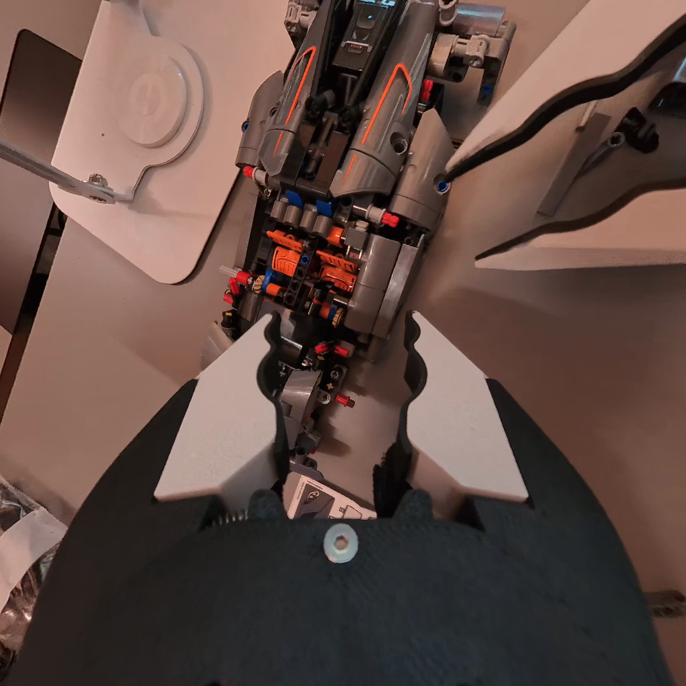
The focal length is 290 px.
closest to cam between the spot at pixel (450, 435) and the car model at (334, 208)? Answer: It looks like the spot at pixel (450, 435) is nearer.
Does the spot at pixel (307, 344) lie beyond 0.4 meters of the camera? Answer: No
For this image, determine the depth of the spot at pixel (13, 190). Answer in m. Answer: Roughly 0.267 meters from the viewpoint.
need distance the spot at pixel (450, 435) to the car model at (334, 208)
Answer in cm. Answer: Best guess: 11.5 centimeters.
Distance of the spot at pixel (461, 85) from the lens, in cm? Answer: Close to 16.7 centimeters.
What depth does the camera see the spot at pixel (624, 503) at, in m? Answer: Maybe 0.164 meters.
